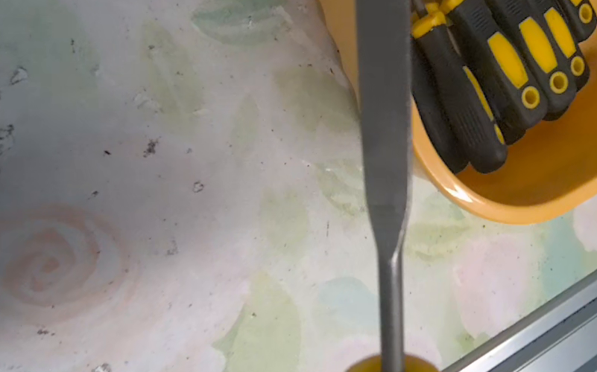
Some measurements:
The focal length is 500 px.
what depth is the spot at (49, 178) at
A) 10.0 cm
B) 32.9 cm
C) 18.1 cm
Answer: C)
Roughly how far is the spot at (133, 329) from the spot at (294, 234) in the actual scene?
A) 13.8 cm
B) 6.4 cm
Answer: B)
For this image, determine the depth of the spot at (369, 315).
A) 21.4 cm
B) 12.7 cm
Answer: A)
Give me the direct distance from the spot at (277, 131) to the spot at (241, 264).
A) 4.9 cm
B) 2.3 cm
Answer: A)
is the camera less than 39 cm away from the spot at (133, 329)
A) Yes
B) No
Answer: A)
Tell me the distance from the viewpoint to the spot at (241, 264).
A) 35.2 cm
B) 6.4 cm
C) 11.3 cm
D) 19.9 cm
Answer: D)
Find the distance between the spot at (277, 131) and the camera.
A) 19.7 cm
B) 12.6 cm
Answer: A)
